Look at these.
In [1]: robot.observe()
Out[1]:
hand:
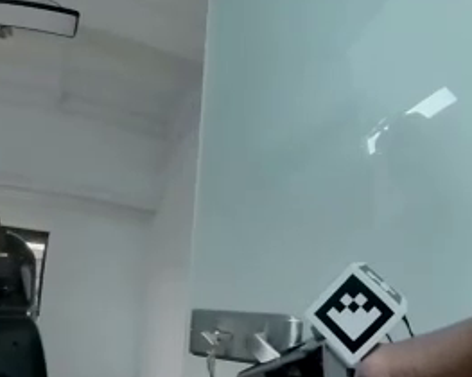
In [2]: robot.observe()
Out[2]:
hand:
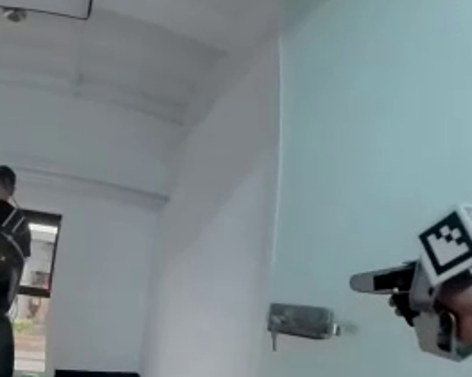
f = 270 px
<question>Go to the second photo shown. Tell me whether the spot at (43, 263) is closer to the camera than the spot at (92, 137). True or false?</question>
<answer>true</answer>
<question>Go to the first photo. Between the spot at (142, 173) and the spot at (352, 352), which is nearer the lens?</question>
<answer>the spot at (352, 352)</answer>
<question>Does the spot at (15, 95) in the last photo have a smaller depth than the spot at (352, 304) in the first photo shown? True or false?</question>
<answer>false</answer>
